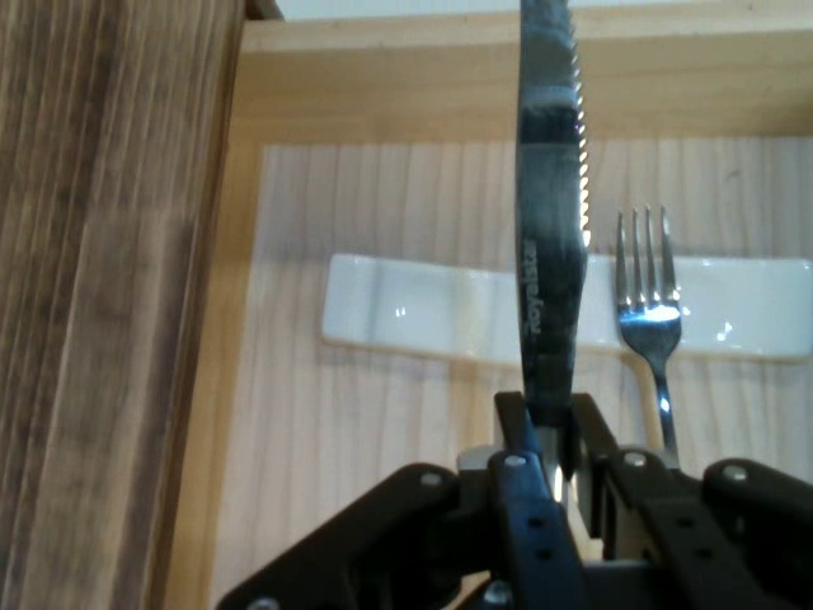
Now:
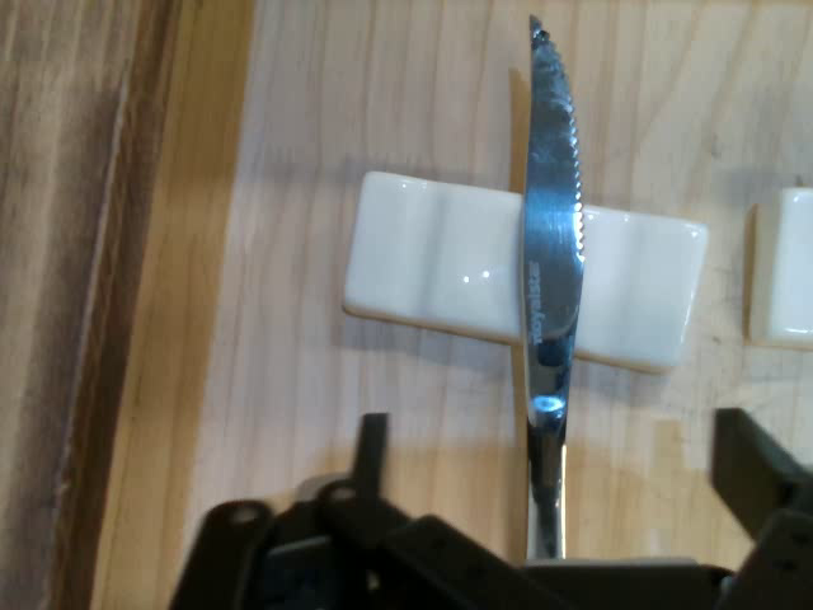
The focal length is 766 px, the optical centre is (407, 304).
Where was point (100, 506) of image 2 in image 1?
[185, 439]
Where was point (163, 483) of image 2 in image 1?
[208, 458]
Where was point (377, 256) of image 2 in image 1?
[341, 305]
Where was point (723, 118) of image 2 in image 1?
hidden
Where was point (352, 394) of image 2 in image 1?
[329, 395]
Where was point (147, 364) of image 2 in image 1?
[197, 381]
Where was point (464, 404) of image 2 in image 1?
[399, 398]
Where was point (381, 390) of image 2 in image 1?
[347, 392]
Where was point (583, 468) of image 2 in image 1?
[474, 434]
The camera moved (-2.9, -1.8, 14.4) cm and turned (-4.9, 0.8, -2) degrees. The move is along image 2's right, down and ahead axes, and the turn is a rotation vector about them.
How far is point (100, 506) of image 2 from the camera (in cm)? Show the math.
Match in image 1: (185, 439)
Lens distortion: small
Corrected for the turn = (185, 439) rotated by (4.9, -0.8, 2) degrees = (172, 365)
Disparity in y = 365 - 506 = -141 px
Pixels from centre = 365 - 304 = 61 px
Depth = (focal length · move down - pixels from centre · move ahead) / disparity = (766 · (-1.8) - 61 · 14.4) / (-141) = (-1378.8 - 878.4) / (-141) = -2257.2 / (-141) = 16.0 cm
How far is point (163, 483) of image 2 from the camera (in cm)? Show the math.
Match in image 1: (208, 458)
Lens distortion: small
Corrected for the turn = (208, 458) rotated by (4.9, -0.8, 2) degrees = (195, 384)
Disparity in y = 384 - 483 = -99 px
Pixels from centre = 384 - 304 = 80 px
Depth = (focal length · move down - pixels from centre · move ahead) / disparity = (766 · (-1.8) - 80 · 14.4) / (-99) = (-1378.8 - 1152) / (-99) = -2530.8 / (-99) = 25.6 cm
